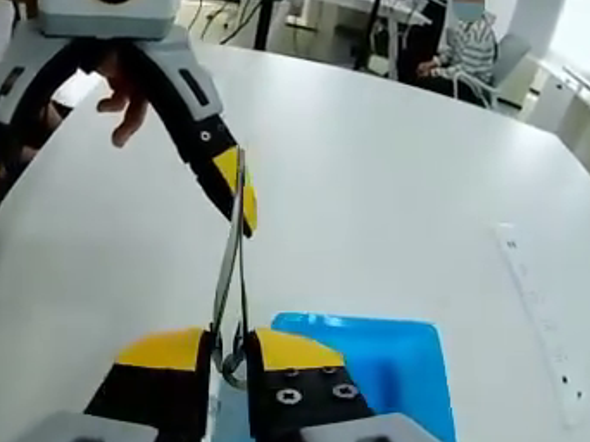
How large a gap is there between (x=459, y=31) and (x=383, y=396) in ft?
7.04

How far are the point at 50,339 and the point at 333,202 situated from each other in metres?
0.31

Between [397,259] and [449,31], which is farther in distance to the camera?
[449,31]

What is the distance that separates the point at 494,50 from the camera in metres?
1.77

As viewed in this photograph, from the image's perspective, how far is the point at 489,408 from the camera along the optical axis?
0.26 meters

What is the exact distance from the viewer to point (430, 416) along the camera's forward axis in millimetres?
211

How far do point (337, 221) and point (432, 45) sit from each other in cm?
218.5

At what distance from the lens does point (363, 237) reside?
14.75 inches

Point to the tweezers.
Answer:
(230, 246)

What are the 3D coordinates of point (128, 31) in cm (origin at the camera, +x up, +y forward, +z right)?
(10.0, 16.1, -8.7)

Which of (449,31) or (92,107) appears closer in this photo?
(92,107)

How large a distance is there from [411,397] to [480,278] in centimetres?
19.4

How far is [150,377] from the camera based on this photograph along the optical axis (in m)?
0.08

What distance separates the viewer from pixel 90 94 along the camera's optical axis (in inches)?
17.09

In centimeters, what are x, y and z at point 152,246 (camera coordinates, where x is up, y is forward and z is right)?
(-2.4, 29.5, -12.0)

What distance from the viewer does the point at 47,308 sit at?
0.22 m

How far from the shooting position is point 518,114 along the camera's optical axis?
3.43 m

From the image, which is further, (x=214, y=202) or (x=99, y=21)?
(x=214, y=202)
